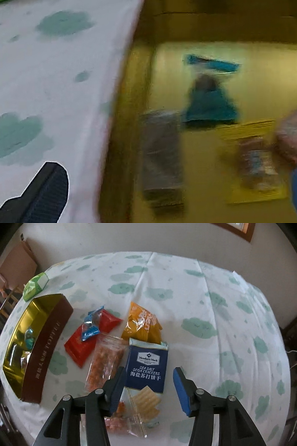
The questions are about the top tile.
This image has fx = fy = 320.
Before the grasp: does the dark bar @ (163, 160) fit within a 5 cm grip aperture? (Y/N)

Y

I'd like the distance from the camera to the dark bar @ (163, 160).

19.4 cm

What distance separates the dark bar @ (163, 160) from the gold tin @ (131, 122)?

5.1 cm

